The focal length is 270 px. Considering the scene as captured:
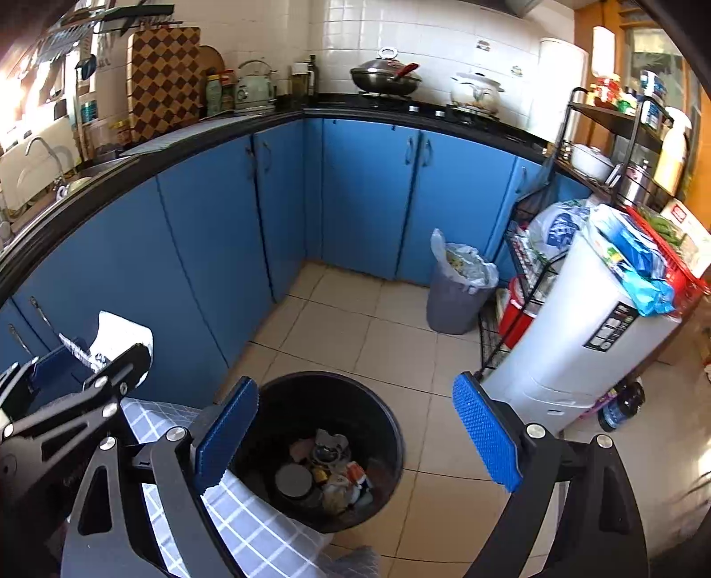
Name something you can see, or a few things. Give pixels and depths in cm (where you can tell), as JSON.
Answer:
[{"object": "blister pack", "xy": [122, 340], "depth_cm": 13.2}, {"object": "black wire rack", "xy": [525, 276]}, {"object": "dark bottle", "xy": [622, 405]}, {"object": "white appliance", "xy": [578, 338], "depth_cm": 42.0}, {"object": "grey lined bin", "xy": [458, 289], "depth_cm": 95.2}]

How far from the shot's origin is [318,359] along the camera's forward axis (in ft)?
3.310

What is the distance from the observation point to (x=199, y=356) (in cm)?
70.1

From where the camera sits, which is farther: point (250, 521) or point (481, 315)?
point (481, 315)

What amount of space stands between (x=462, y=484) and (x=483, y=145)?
1165 millimetres

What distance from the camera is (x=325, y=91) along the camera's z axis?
1213 millimetres

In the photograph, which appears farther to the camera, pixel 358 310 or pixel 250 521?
pixel 358 310

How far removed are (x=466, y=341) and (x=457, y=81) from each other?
1.166 metres

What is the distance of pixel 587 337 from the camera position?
0.399m

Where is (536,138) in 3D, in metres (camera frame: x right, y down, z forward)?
(0.952, -0.864, 1.010)

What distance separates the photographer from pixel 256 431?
373 mm

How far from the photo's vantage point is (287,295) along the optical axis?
1237 millimetres

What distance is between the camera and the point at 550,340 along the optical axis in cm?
50.3

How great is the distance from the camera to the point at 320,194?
1.122 metres

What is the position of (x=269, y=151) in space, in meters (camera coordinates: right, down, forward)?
(-0.276, -0.479, 0.747)

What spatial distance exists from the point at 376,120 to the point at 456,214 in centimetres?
48.7

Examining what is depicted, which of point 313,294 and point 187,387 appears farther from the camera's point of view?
point 313,294

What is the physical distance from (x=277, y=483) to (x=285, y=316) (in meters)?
0.800
